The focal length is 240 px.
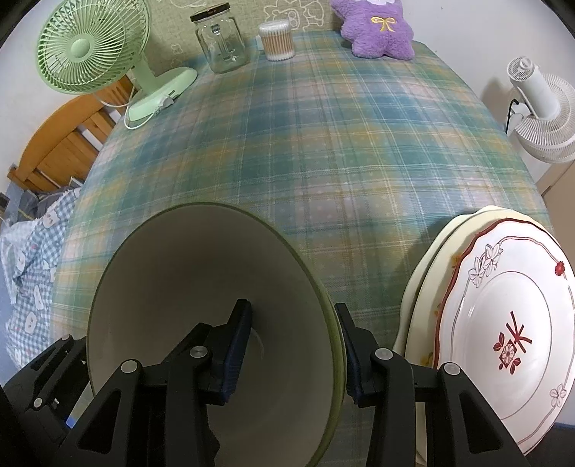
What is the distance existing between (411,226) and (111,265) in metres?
0.212

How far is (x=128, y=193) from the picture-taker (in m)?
0.263

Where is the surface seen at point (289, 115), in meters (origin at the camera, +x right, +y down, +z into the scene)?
(0.002, -0.143, 0.261)

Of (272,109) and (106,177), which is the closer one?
(272,109)

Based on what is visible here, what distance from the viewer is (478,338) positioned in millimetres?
106

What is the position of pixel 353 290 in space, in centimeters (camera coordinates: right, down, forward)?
(4.9, 4.2, 16.6)

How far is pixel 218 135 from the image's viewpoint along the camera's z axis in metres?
0.269

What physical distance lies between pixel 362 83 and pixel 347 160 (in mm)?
163

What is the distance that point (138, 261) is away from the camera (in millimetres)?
105

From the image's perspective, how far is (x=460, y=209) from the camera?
0.574ft

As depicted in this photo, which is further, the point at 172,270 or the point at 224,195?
the point at 224,195

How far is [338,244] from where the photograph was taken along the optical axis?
18.3 cm

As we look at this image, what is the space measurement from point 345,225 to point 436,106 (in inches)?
9.08

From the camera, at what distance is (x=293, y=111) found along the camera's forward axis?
0.864ft

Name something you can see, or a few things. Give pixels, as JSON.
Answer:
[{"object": "white floor fan", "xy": [544, 108]}]

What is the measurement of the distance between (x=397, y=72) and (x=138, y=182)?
42.0 cm

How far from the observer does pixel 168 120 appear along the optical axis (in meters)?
0.320

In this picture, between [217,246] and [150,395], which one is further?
[217,246]
